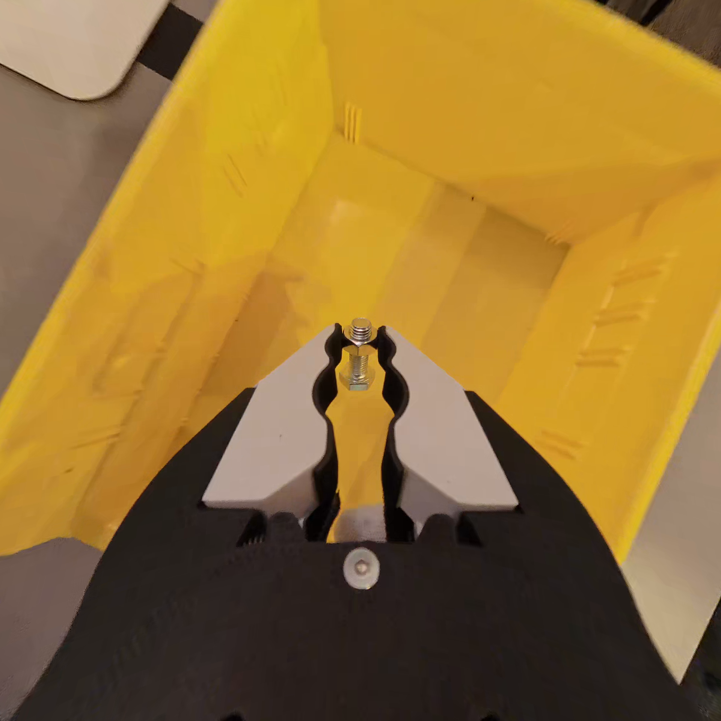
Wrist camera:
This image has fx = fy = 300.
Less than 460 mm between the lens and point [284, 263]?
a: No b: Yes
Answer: b
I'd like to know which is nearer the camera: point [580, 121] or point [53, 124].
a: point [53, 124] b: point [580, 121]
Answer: b
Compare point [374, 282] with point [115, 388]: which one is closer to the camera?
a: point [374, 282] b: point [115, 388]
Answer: b
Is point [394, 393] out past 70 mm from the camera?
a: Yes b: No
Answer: a
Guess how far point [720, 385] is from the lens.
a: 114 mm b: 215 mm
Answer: b
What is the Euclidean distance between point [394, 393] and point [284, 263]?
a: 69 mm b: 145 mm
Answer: b
